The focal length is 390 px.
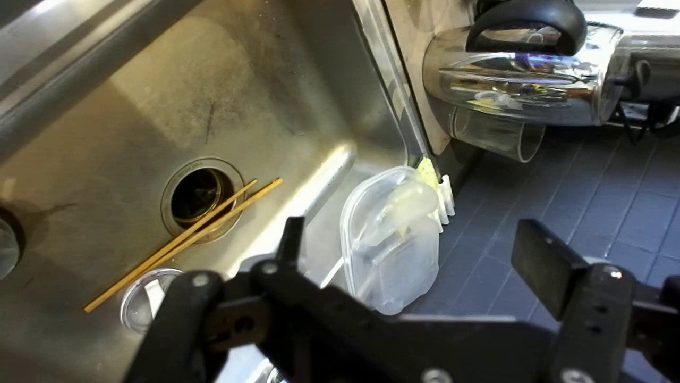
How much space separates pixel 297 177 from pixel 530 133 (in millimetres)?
338

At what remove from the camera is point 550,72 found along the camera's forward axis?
0.406m

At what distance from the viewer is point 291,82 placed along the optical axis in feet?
1.746

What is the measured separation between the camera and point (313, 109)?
56.5cm

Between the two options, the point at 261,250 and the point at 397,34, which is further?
the point at 261,250

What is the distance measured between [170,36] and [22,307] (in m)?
0.309

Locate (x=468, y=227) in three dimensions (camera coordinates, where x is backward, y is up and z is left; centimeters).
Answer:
(-64.9, -5.9, -21.3)

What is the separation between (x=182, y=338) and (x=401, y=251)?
437mm

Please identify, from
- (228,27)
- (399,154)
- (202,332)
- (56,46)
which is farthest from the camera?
(399,154)

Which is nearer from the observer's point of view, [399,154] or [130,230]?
[130,230]

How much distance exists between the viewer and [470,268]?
0.603 meters

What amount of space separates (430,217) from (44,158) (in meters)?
0.436

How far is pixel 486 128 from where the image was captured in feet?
1.851

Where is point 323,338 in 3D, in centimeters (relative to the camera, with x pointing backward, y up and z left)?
(-8.7, -3.3, 0.4)

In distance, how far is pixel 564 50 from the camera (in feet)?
1.273

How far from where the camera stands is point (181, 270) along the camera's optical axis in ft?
1.651

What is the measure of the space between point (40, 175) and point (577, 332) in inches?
17.40

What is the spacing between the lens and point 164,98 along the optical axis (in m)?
0.426

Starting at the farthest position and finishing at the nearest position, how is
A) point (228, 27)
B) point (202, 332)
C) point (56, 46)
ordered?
1. point (228, 27)
2. point (56, 46)
3. point (202, 332)

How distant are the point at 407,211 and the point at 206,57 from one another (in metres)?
0.298

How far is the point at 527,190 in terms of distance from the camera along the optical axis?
649mm

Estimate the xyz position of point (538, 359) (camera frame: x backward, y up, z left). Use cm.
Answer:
(-8.4, -3.6, -4.3)
